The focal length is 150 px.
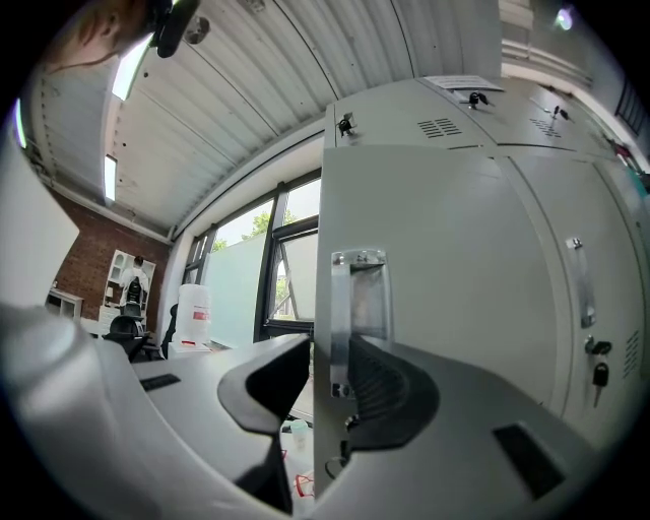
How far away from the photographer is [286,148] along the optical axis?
1.33 m

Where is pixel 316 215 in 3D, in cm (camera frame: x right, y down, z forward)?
(-10.8, -37.8, 124.6)

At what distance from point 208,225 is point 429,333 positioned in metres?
3.33

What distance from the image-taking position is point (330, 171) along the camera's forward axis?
0.869 feet

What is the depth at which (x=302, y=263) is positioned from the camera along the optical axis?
1236 mm

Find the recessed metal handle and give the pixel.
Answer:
(359,288)

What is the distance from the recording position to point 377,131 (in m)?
0.25

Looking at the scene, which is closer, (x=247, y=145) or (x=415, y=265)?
(x=415, y=265)

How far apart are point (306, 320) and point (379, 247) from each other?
3.240 ft

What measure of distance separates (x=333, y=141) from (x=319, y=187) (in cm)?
124.5

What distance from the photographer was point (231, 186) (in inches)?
67.48

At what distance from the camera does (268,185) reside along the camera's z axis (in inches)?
65.59

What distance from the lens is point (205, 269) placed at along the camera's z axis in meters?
2.08

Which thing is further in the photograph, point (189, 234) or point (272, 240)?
point (189, 234)

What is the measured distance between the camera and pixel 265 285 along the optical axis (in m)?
1.22

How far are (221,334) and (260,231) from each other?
1276 millimetres

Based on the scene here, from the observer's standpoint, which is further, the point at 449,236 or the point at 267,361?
the point at 449,236

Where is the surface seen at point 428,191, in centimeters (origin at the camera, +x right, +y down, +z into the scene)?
(12.9, -9.1, 17.0)
